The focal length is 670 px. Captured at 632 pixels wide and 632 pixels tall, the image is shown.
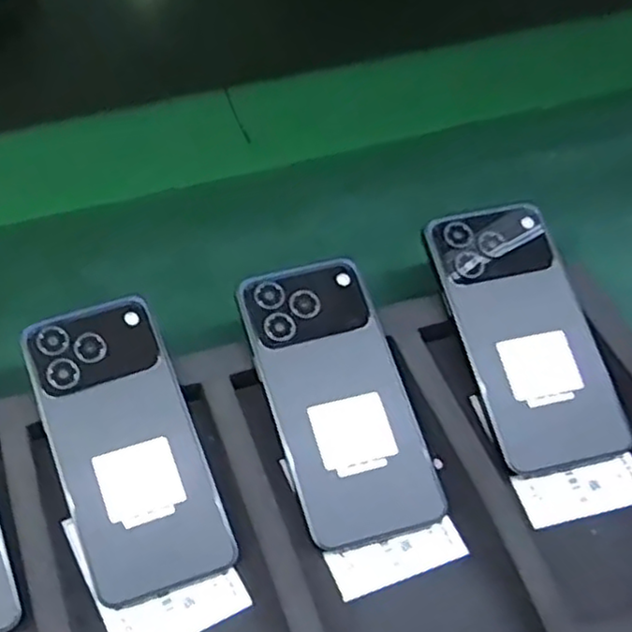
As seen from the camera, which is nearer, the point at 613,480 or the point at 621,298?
the point at 613,480

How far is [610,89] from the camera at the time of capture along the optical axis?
1.950 ft

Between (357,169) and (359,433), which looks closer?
(359,433)

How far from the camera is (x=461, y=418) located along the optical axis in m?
0.392

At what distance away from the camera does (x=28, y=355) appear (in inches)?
13.81

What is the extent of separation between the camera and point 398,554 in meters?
0.357

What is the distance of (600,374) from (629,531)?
0.292 ft

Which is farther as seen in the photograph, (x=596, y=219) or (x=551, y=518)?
(x=596, y=219)

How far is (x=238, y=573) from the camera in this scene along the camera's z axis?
337 mm

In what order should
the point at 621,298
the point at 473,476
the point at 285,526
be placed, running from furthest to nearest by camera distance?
the point at 621,298
the point at 473,476
the point at 285,526

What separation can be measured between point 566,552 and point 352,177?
29.4cm

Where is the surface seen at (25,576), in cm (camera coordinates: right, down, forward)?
(-14.4, 12.9, 30.1)

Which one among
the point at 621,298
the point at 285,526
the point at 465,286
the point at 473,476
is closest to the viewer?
the point at 285,526

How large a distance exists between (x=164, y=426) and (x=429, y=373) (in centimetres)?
15.5

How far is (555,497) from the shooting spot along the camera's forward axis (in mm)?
391

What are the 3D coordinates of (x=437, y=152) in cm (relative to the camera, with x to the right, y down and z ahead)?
(8.4, -11.5, 55.2)

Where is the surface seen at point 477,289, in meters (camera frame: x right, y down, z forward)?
(0.090, -0.011, 0.427)

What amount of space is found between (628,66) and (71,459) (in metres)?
0.510

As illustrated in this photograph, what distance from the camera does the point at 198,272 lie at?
47.9 cm

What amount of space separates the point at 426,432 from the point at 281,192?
20.8 centimetres

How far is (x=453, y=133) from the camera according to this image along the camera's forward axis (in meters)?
0.558

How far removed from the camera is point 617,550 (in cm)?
37.4

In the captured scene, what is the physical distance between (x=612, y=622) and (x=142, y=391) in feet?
0.866
